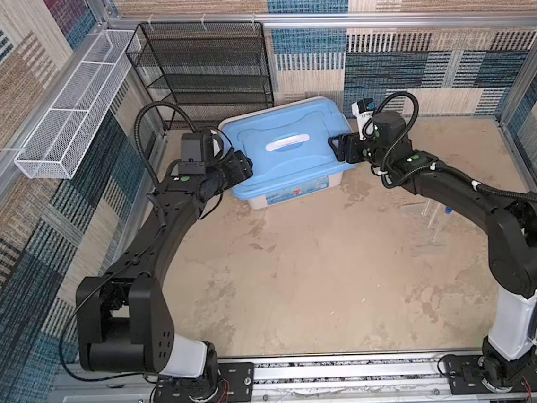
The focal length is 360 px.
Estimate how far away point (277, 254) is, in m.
0.934
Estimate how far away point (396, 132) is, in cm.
71.8
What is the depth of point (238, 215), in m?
1.002
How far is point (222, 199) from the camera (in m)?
0.762
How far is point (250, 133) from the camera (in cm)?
95.0
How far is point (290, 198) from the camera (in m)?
1.012
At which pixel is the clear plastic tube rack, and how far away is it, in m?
(424, 229), 0.971 m
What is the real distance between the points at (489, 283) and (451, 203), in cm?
39.3
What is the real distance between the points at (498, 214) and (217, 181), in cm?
50.7
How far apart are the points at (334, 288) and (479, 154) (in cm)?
64.2
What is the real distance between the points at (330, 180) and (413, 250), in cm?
28.7
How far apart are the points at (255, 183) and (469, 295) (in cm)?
57.8
